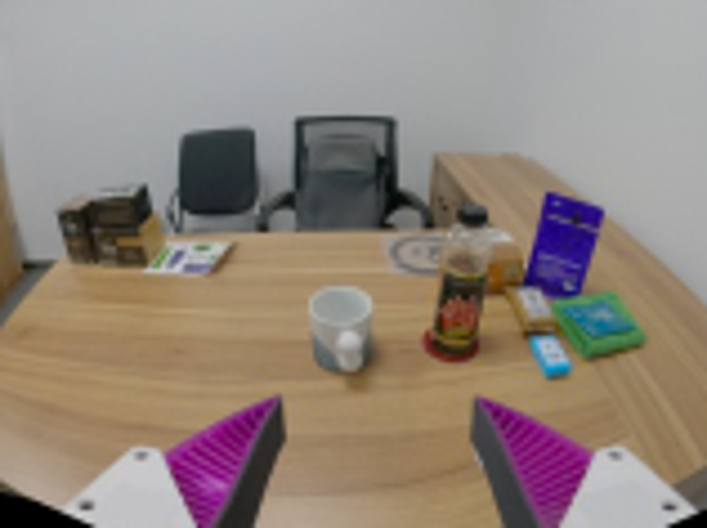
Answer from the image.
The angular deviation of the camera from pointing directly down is 59 deg.
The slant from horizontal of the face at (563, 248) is 80 deg.
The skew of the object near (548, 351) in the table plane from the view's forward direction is 3 deg.
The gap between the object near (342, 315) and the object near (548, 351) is 26.0 cm.
